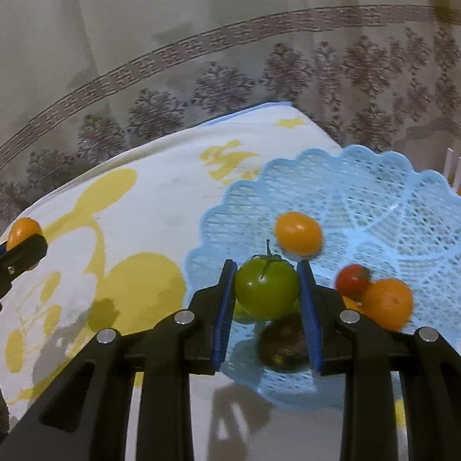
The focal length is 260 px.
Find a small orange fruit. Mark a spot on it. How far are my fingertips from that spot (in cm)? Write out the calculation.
Where the fingertips would meet: pixel (267, 274), depth: about 12.9 cm
Small orange fruit: pixel (297, 232), depth: about 21.1 cm
Forward = object depth - fingertip depth = 21.1 - 12.9 = 8.2 cm
Right of the fingertips: about 2.5 cm
Down from the fingertips: about -1.2 cm
Total distance = sqrt(forward^2 + right^2 + down^2) = sqrt(8.2^2 + 2.5^2 + (-1.2)^2) = 8.7 cm
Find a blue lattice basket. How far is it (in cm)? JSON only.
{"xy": [384, 216], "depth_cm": 22.3}
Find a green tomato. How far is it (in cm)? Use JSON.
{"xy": [266, 284], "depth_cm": 10.5}
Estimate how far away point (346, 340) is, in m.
0.07
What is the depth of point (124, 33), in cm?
39.0
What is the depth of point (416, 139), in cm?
75.4
